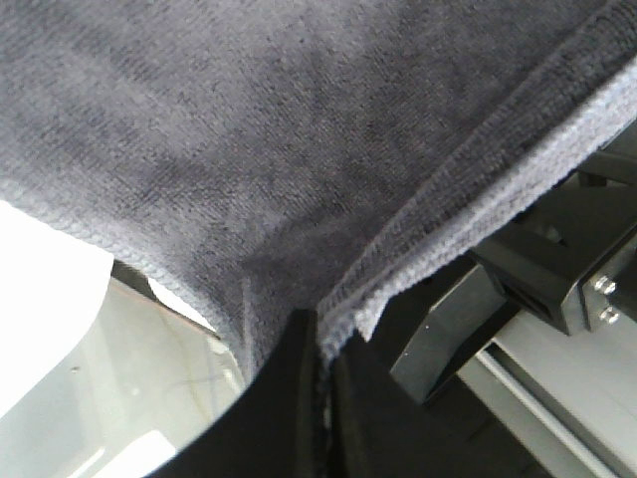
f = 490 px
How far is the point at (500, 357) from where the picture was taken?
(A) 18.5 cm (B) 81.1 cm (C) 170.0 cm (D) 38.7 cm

(D) 38.7 cm

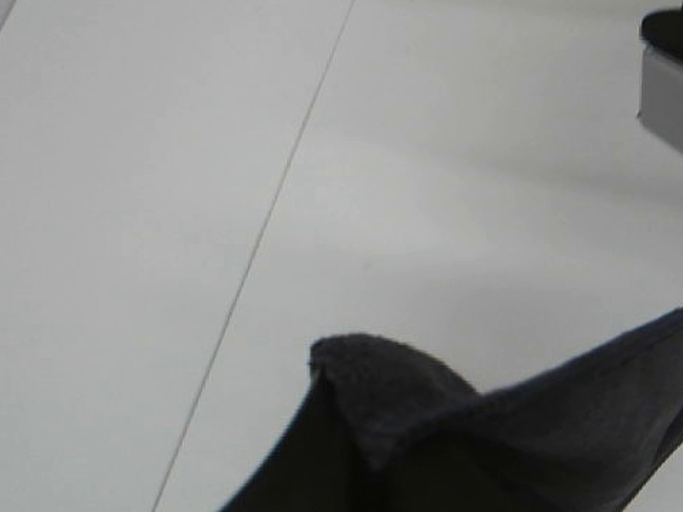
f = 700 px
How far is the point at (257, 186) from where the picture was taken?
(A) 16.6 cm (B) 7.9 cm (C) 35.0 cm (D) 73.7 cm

(D) 73.7 cm

